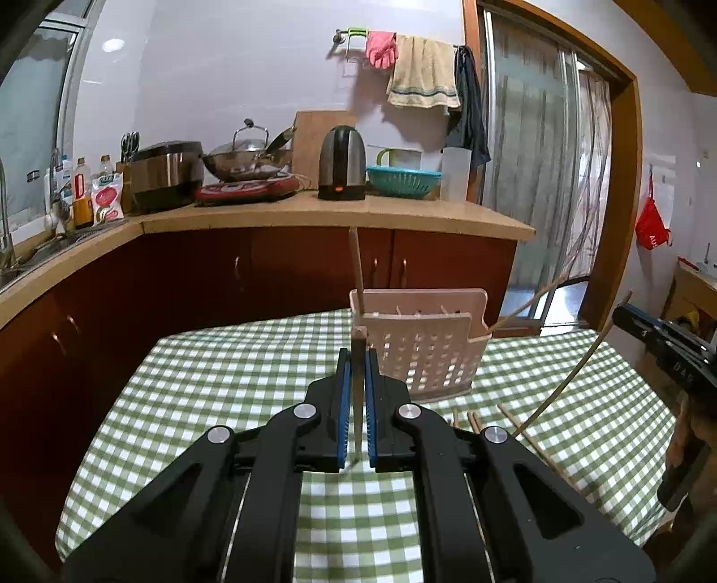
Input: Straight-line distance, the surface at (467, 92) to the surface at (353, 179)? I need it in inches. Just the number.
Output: 27.8
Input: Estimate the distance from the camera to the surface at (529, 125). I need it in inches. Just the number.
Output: 48.3
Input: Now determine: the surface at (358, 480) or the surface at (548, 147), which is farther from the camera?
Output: surface at (548, 147)
